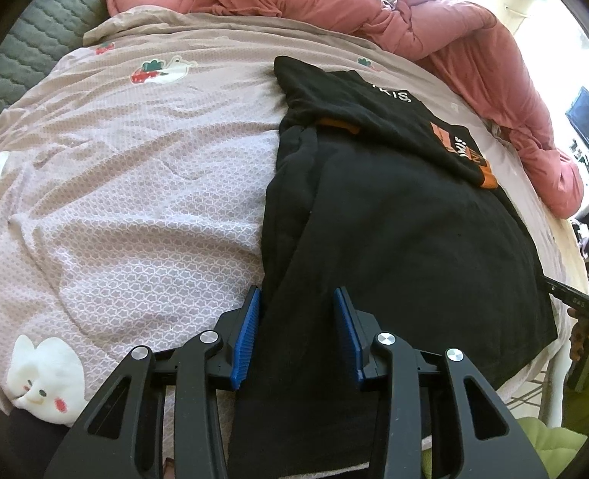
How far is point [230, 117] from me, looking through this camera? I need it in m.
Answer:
0.192
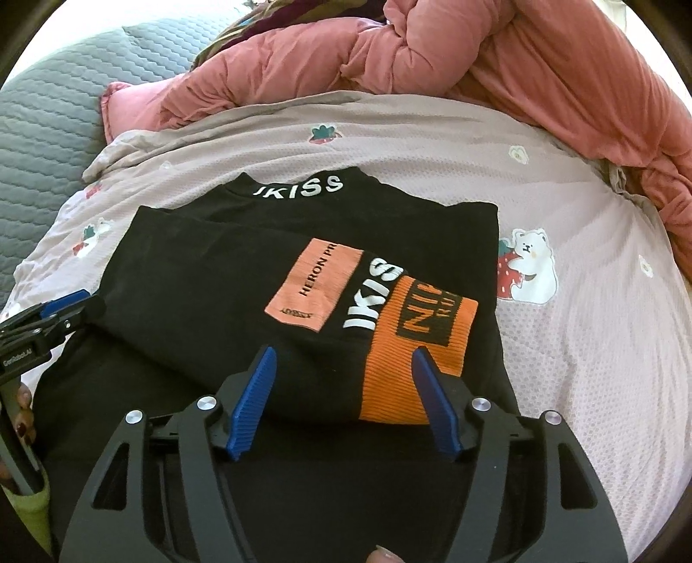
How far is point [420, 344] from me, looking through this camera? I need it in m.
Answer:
0.135
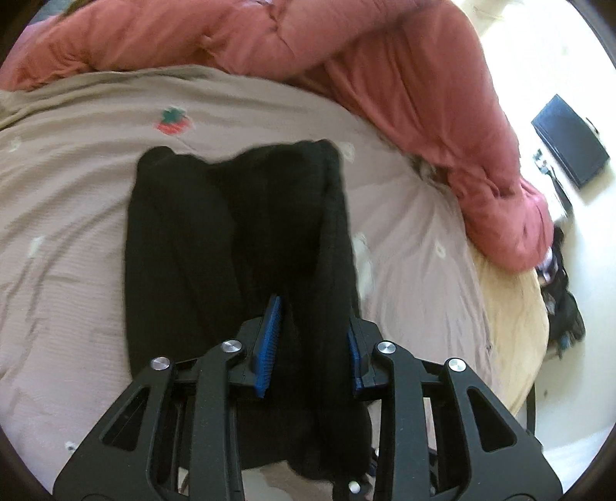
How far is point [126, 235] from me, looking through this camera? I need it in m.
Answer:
0.174
